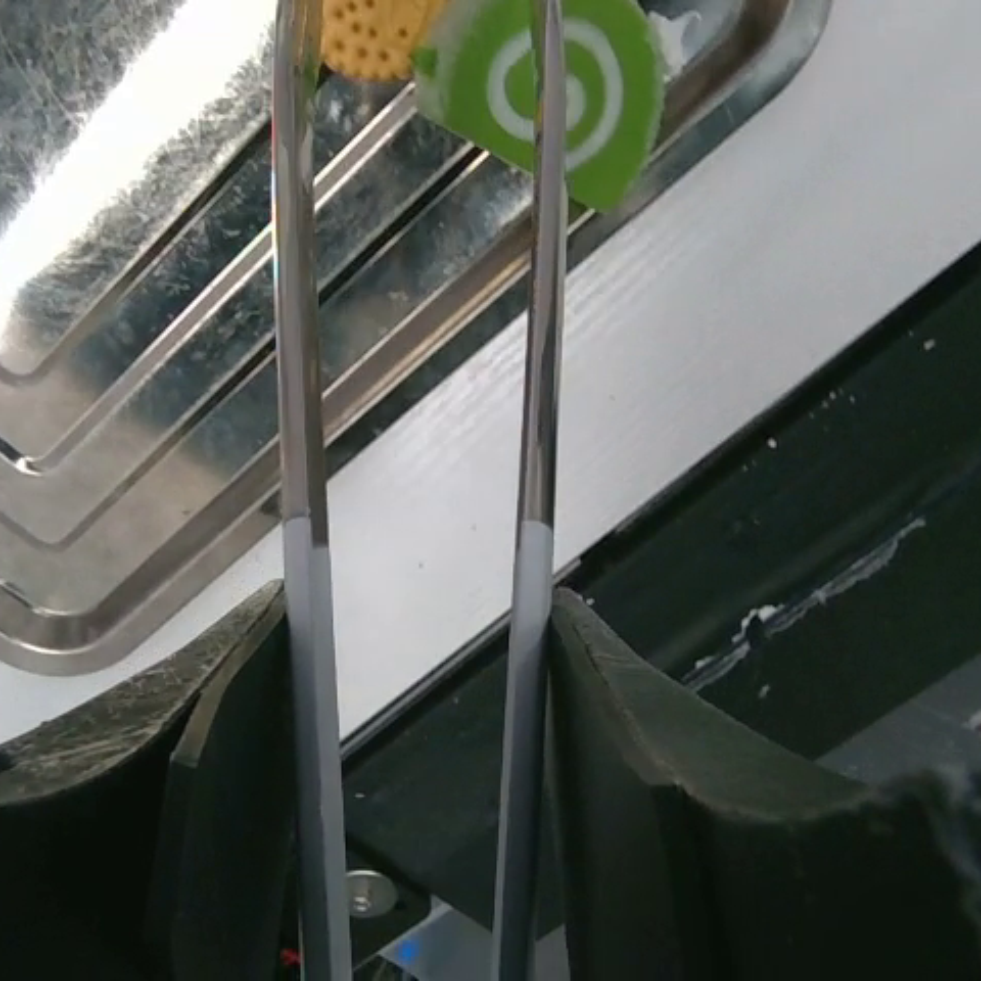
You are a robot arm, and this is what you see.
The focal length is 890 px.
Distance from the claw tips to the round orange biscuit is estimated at 157 mm.
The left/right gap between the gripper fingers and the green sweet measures 8 mm to the right.
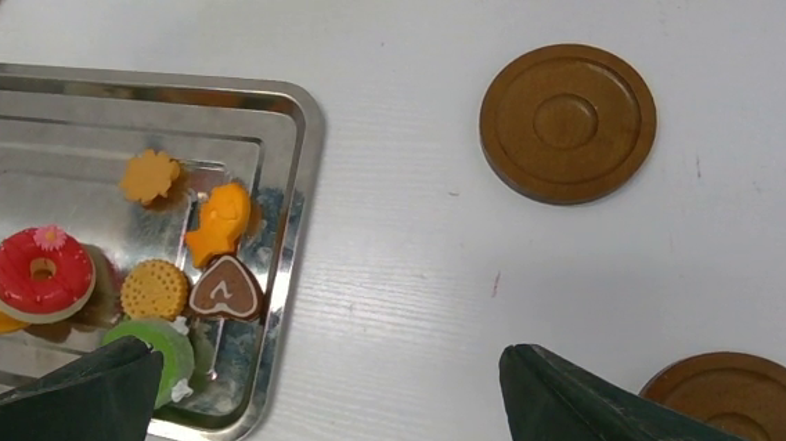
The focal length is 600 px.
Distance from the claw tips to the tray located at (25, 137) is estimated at 428 mm.
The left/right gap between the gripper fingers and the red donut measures 205 mm to the left.
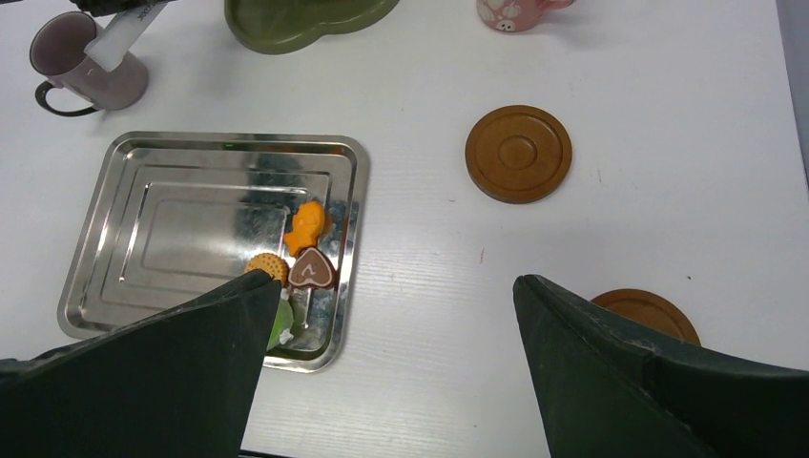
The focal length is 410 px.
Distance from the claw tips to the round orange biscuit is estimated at 325 mm.
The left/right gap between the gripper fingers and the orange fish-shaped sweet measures 95 mm to the left.
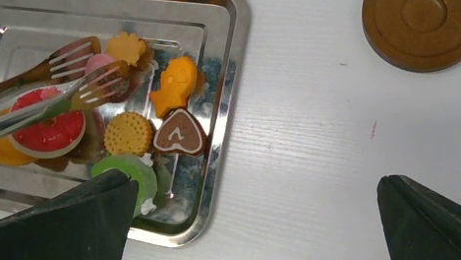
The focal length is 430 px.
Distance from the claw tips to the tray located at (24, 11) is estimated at 441 mm.
